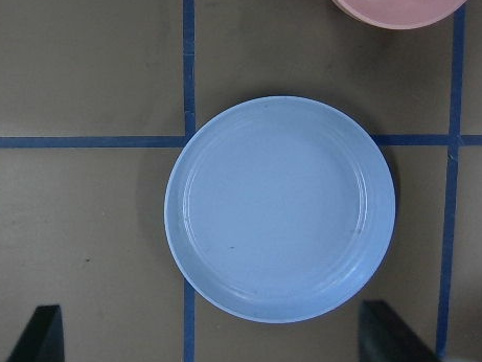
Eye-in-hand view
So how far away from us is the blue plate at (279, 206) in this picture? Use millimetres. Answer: 440 millimetres
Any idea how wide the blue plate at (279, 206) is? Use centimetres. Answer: 20 centimetres
